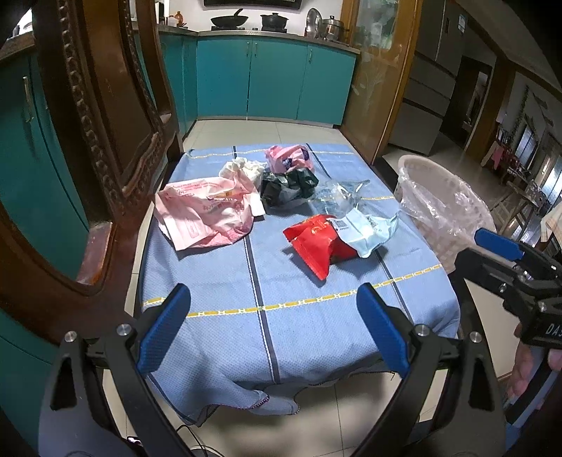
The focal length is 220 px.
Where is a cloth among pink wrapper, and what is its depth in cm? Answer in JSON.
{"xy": [283, 159], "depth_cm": 33.5}
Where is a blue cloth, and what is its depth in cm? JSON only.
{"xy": [235, 353], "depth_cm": 18.0}
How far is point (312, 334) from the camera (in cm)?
19.8
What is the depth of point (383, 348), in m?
0.072
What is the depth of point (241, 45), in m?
1.207
